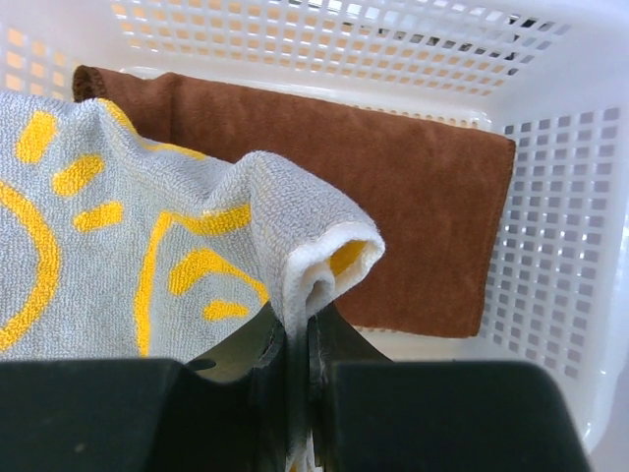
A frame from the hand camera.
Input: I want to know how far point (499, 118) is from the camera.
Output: 0.294 m.
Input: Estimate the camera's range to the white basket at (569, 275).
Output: 0.239 m.
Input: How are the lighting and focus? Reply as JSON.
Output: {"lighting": "bright", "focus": "mostly sharp"}
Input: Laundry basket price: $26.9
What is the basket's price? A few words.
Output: $26.9
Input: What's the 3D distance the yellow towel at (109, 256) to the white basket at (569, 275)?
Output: 0.260 m.
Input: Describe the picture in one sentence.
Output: A dark gripper holds a grey towel with a yellow pattern over a white plastic basket with a folded brown cloth inside.
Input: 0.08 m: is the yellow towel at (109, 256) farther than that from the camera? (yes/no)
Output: Yes.
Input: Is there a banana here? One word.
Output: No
